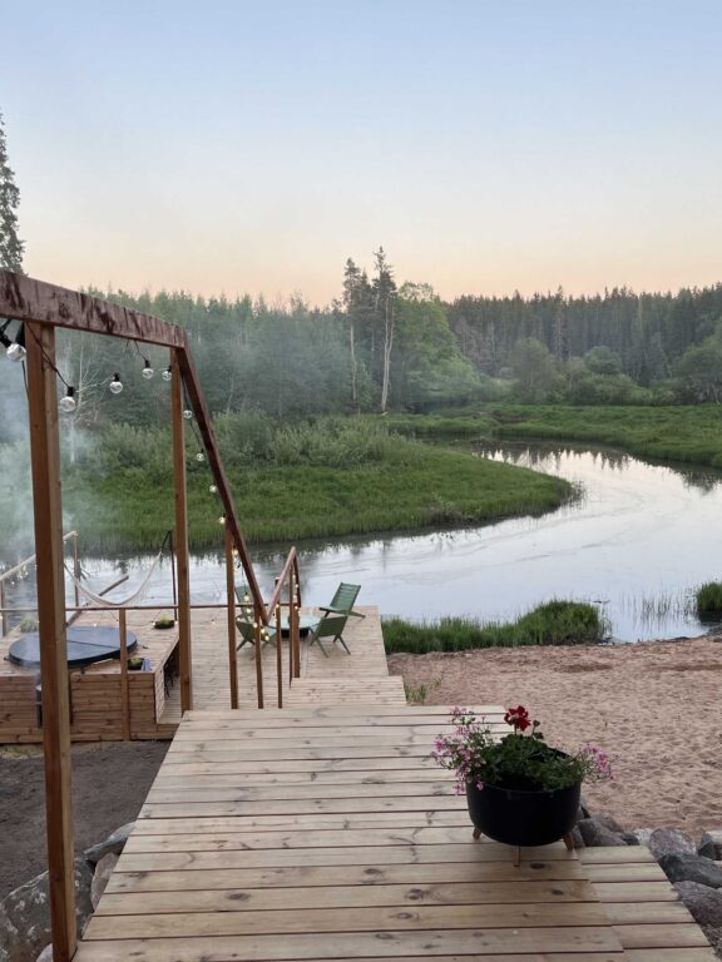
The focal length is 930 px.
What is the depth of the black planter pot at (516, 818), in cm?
302.7
